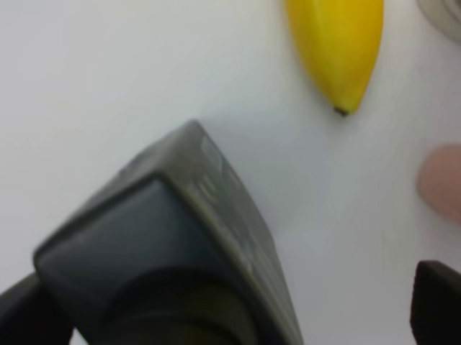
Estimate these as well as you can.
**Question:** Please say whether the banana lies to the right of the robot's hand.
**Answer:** Yes

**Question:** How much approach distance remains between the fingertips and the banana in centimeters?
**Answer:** Still 5.5 cm.

